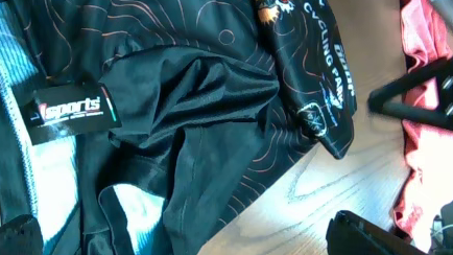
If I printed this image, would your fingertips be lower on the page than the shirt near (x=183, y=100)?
yes
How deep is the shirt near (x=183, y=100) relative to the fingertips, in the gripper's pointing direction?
16.1 cm
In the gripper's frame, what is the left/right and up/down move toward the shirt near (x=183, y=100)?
left 0.1 cm, down 3.3 cm
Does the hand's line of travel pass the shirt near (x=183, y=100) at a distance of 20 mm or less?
no
